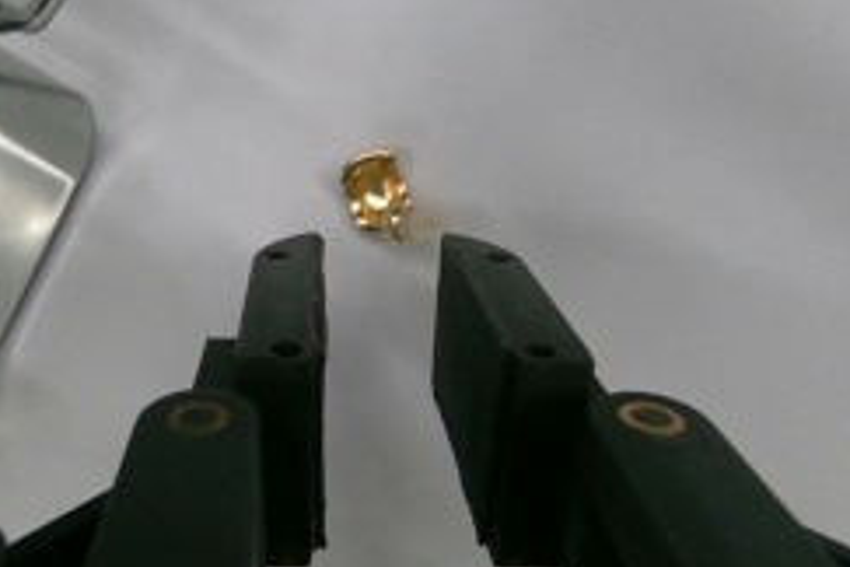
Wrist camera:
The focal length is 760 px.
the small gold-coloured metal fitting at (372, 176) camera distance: 0.12 meters
